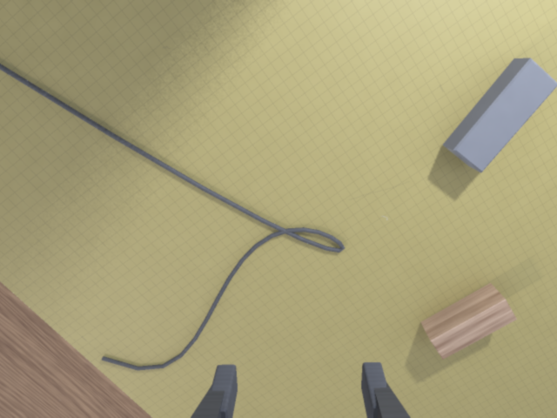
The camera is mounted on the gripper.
Is it more than 20 cm from the camera to the block near (500, 113)? Format: JSON
Answer:
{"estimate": true}
The point at (554, 355) is how far from the camera, in centimeters? Format: JSON
Answer:
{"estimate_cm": 39.2}
depth check: the point at (529, 415) vs the point at (220, 185), which is farther
Format: JSON
Answer:
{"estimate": "point at (529, 415)"}
Can you tell me whether the point at (140, 344) or the point at (403, 183) is closer to the camera? Format: JSON
Answer:
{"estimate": "point at (403, 183)"}
